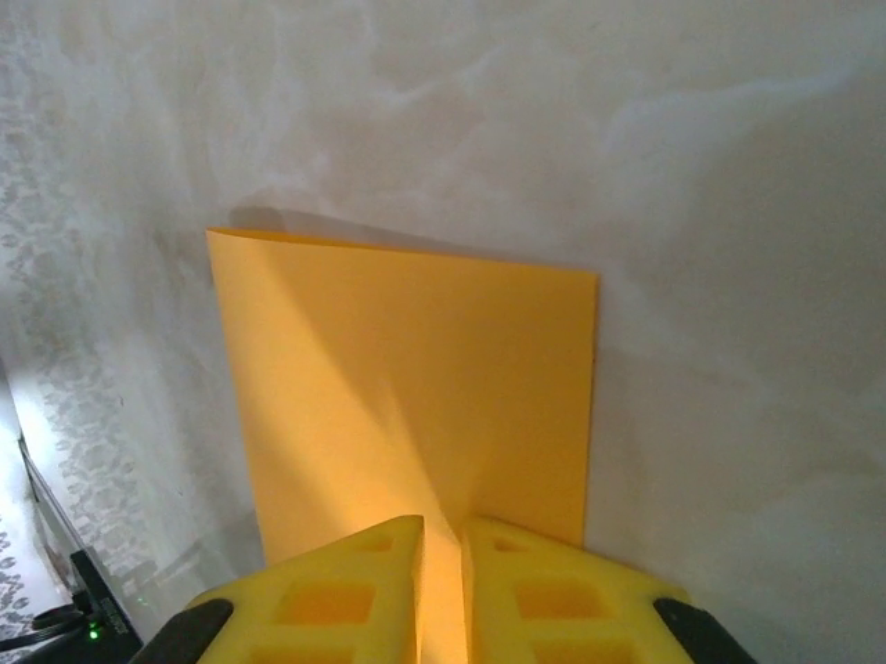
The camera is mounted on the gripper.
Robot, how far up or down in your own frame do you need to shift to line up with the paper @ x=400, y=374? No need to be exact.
3 cm up in the tool frame.
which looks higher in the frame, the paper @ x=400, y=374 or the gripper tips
The paper @ x=400, y=374 is higher in the frame.
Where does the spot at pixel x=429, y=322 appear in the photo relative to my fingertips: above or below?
In the photo, the spot at pixel x=429, y=322 is above the fingertips.
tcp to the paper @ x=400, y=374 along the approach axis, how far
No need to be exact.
About 1 cm, forward only.
